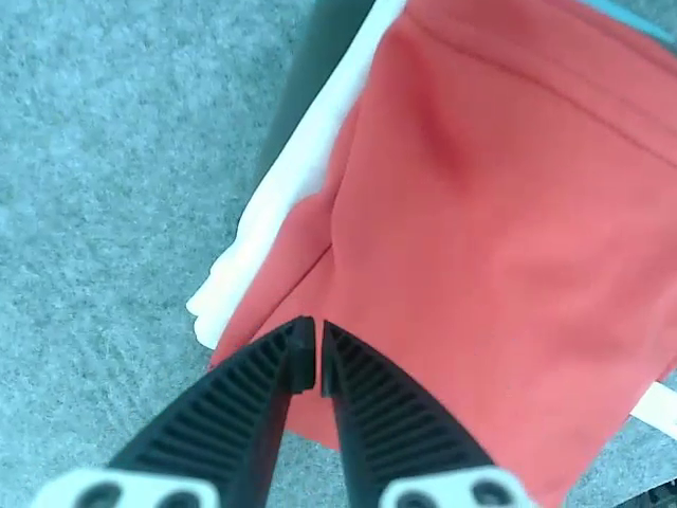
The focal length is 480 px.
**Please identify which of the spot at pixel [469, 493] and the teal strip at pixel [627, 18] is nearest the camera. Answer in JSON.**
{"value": "spot at pixel [469, 493]"}

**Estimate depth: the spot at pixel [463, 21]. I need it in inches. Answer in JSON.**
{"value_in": 6.8}

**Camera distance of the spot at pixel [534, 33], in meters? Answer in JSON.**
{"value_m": 0.174}

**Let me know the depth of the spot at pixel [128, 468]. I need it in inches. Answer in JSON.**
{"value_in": 3.1}

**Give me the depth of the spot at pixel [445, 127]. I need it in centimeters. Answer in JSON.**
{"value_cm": 18.0}

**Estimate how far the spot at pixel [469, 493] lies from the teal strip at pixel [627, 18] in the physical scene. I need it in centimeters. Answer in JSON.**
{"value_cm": 20.0}

